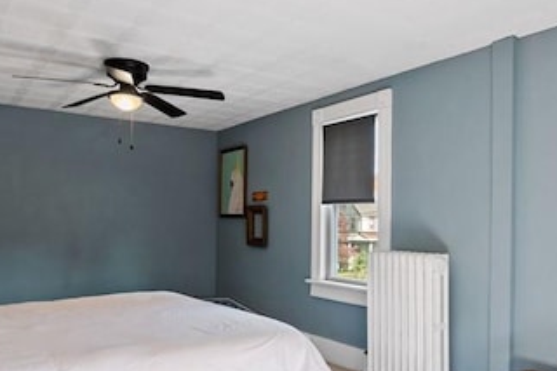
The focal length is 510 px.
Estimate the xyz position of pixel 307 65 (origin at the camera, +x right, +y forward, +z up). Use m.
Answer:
(0.23, 3.79, 0.87)

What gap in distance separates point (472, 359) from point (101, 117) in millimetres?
4467

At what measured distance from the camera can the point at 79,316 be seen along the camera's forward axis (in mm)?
3365

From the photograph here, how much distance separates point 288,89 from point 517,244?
2331 millimetres

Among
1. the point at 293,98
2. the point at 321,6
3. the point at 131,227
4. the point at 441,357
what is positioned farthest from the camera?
the point at 131,227

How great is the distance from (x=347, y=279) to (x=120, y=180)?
9.38 feet

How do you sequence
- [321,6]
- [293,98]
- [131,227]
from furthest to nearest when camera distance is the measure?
[131,227] > [293,98] > [321,6]

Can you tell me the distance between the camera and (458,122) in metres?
3.45

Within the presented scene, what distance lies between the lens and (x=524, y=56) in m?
3.07

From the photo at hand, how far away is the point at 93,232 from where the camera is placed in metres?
5.75

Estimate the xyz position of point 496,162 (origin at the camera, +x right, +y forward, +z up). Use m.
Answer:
(1.41, 3.15, 0.15)

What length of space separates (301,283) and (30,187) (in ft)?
9.46

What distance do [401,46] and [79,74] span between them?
7.99 feet

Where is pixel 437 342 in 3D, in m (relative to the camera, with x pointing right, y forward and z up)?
(1.08, 3.29, -1.06)

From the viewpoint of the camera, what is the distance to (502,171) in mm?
3108

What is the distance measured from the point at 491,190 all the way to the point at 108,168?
13.8 feet

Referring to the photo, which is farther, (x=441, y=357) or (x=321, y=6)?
(x=441, y=357)

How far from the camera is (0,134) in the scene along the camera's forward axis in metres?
5.40

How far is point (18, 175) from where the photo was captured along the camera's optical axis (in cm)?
546

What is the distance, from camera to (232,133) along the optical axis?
6.15m

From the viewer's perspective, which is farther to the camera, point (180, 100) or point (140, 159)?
point (140, 159)

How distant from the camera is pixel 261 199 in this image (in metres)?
5.58

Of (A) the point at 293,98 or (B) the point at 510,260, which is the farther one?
(A) the point at 293,98
